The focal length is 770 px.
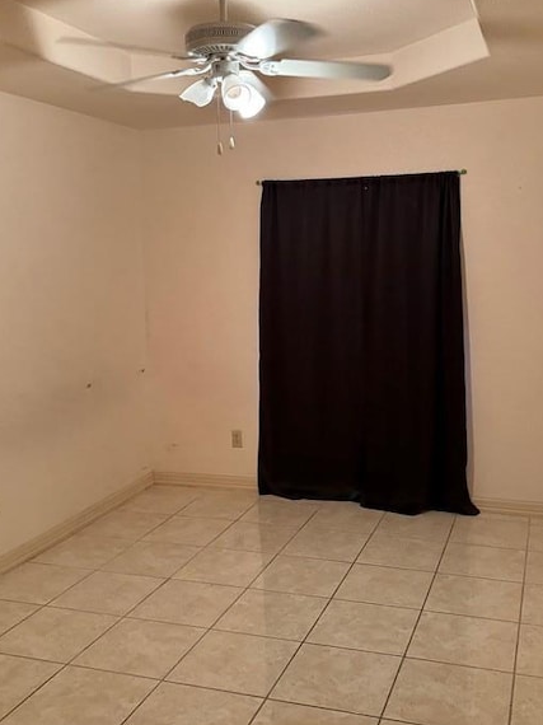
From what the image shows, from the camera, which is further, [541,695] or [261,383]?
[261,383]

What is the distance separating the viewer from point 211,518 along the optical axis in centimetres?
456

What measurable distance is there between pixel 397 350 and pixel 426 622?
1.71 meters

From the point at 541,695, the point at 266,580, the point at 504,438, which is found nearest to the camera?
the point at 541,695

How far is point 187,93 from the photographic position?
3109mm

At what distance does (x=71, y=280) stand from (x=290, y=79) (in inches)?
64.3

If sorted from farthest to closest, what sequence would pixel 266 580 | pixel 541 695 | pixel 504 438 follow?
pixel 504 438 → pixel 266 580 → pixel 541 695

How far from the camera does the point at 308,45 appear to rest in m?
3.56

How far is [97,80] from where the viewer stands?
3580 millimetres

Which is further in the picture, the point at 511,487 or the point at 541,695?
the point at 511,487

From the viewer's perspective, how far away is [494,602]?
11.0 feet

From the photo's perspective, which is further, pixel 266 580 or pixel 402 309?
pixel 402 309

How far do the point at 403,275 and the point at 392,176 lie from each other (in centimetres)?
58

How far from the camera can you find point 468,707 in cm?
262

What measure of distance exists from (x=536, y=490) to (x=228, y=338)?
2062mm

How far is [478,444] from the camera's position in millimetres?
4454

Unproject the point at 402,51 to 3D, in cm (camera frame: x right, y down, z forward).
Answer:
(65, -155, 370)

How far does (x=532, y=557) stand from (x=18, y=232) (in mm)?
3017

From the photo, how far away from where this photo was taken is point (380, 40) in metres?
3.51

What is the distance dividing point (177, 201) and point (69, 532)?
2.10m

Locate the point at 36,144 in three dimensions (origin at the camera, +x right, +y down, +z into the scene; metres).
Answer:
(-1.22, -1.13, 3.95)

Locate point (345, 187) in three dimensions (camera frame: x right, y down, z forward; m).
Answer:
(0.44, -1.04, 4.50)

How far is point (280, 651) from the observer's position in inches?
119
